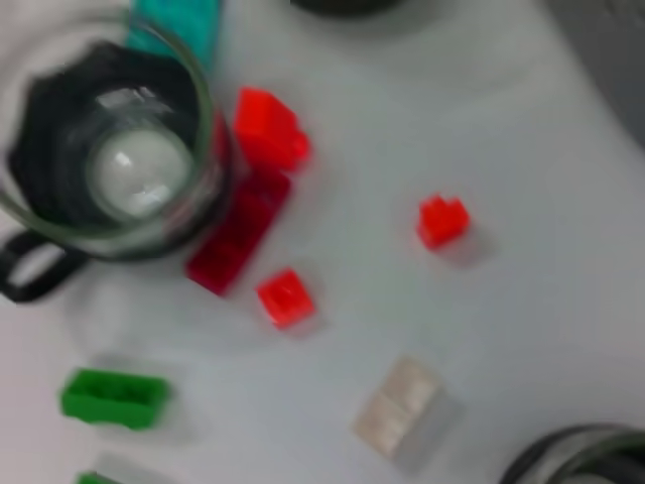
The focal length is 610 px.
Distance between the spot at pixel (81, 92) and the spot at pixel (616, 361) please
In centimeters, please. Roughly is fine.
It's about 22 centimeters.
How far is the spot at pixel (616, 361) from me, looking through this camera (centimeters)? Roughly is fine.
Depth: 23 centimeters.
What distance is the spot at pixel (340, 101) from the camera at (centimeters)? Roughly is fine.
Maybe 25 centimeters.
